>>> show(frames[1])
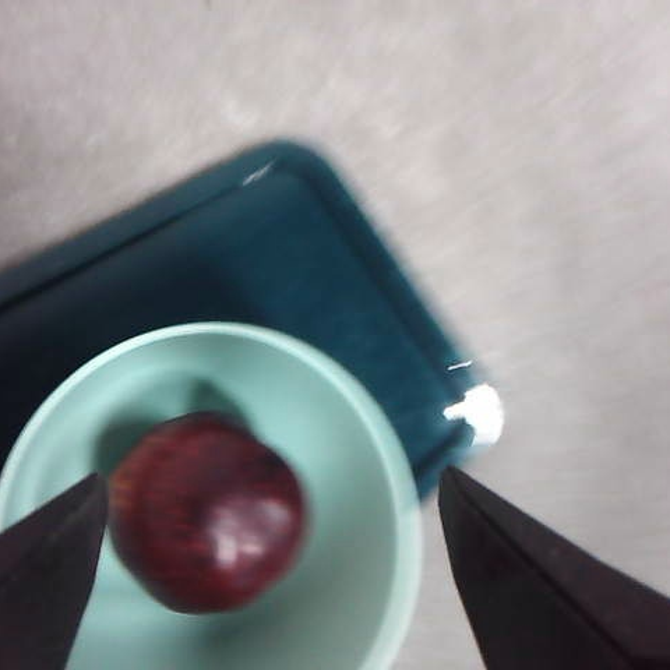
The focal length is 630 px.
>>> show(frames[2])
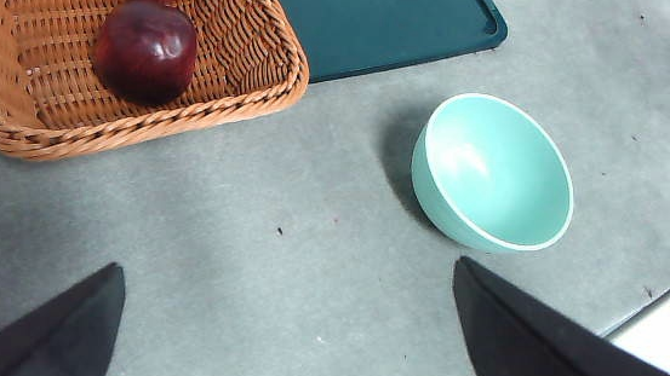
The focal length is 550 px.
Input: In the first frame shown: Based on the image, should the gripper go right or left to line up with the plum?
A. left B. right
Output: A.
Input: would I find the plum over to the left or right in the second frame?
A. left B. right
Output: A.
